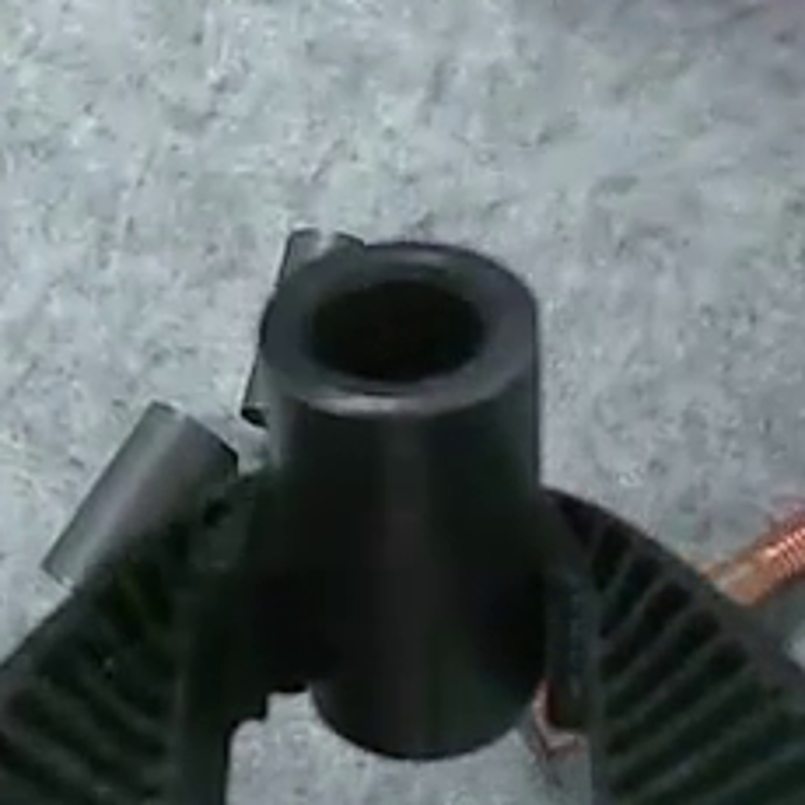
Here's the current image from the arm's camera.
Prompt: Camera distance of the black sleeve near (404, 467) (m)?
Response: 0.112

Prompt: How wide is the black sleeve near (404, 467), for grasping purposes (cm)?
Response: 2.0

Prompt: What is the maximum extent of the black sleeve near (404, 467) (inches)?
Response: 1.7

